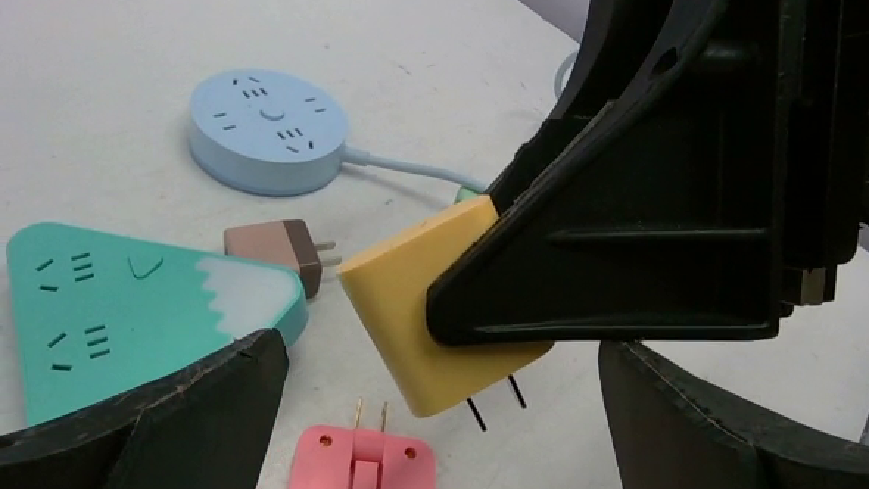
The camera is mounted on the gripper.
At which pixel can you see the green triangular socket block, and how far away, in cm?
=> (103, 305), 25 centimeters
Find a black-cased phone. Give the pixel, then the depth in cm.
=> No black-cased phone in view
